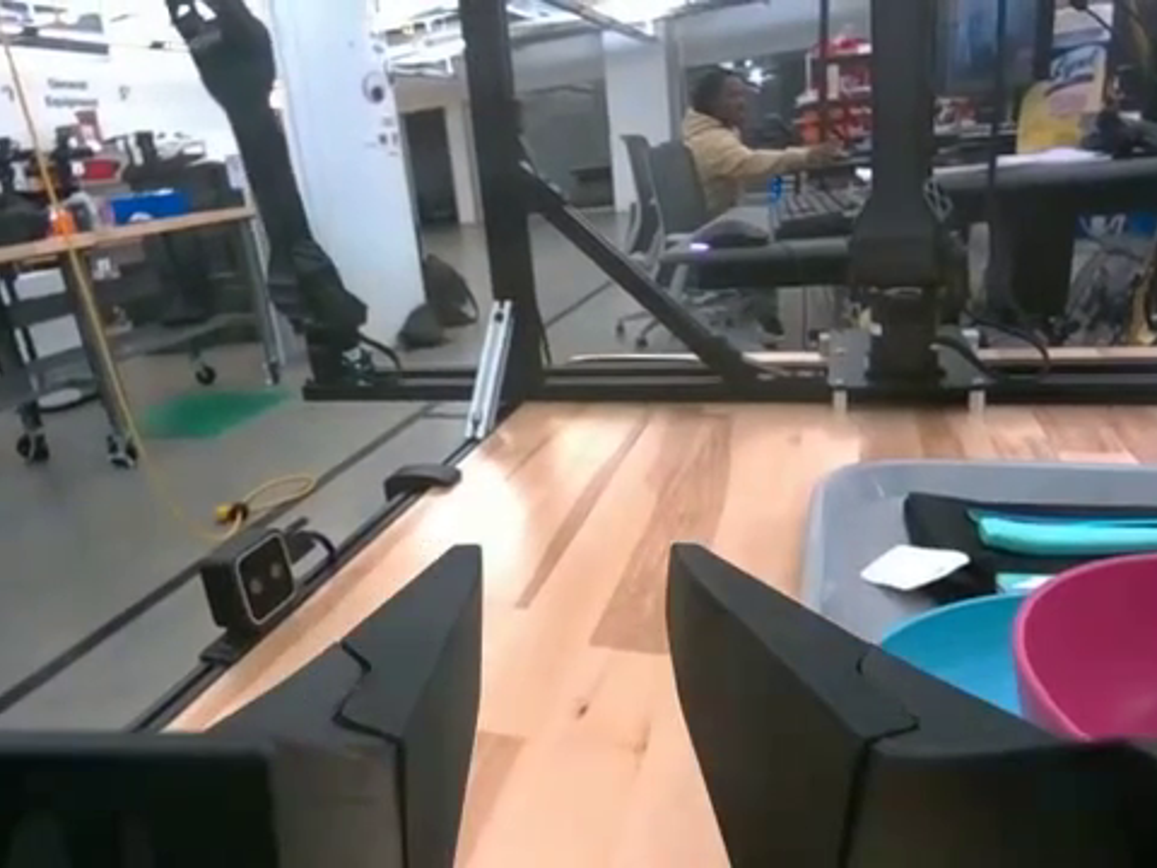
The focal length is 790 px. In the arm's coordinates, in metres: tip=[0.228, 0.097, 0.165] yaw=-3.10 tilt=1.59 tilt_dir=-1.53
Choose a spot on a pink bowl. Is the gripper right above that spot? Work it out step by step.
Pink bowl: pixel (1141, 630)
Where the gripper would land: below the picture
Offset right in the picture ~ 0.198 m
Offset up in the picture ~ 0.128 m
Picture right, in the arm's axes = (cos(yaw), sin(yaw)) = (cos(-3.10), sin(-3.10)) = (-0.999, -0.042)
Picture up, in the arm's axes = (-sin(yaw), cos(yaw)) = (0.042, -0.999)
Move = offset right * picture right + offset up * picture up = 0.198 * (-0.999, -0.042) + 0.128 * (0.042, -0.999) = (-0.192, -0.136) m
New position = tip + move = (0.228, 0.097) + (-0.192, -0.136) = (0.036, -0.039) m
Distance to move = sqrt((-0.192)**2 + (-0.136)**2) = 0.235 m
Lined up (within 0.02 m)? 0.235 >= 0.02, so no
